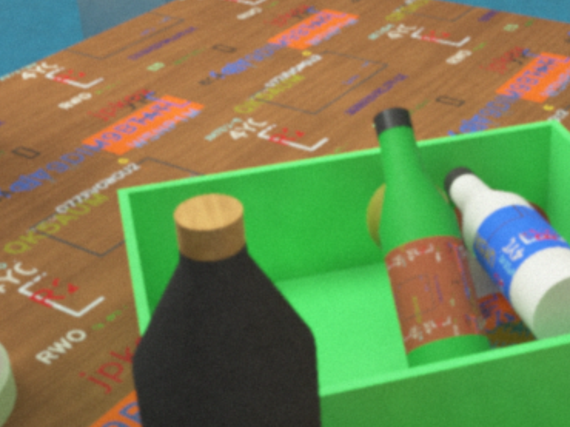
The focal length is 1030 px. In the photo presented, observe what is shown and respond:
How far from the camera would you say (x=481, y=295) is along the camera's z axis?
2.561 ft

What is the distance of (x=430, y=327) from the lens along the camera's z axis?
2.349 ft

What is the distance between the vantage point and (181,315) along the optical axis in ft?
1.52

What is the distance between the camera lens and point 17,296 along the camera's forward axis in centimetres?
96.1

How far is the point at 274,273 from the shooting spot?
94.1 centimetres

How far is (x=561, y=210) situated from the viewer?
0.94 metres

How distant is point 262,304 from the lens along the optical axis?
467mm

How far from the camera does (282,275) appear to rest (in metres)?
0.94

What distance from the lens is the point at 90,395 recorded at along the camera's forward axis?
83.7 centimetres
